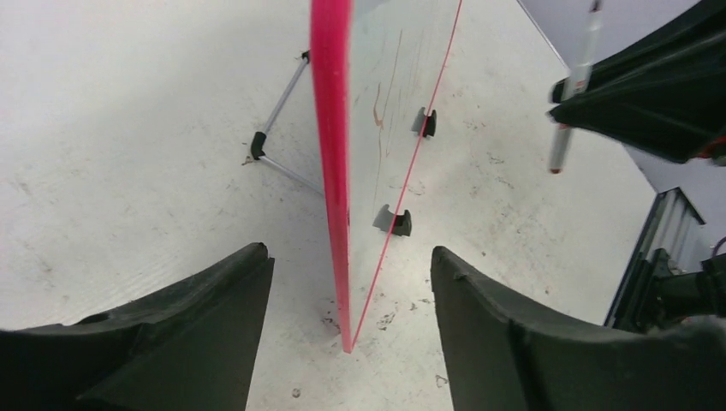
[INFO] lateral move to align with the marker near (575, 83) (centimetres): right: 13
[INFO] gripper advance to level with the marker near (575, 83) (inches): 5
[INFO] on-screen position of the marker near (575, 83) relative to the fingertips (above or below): above
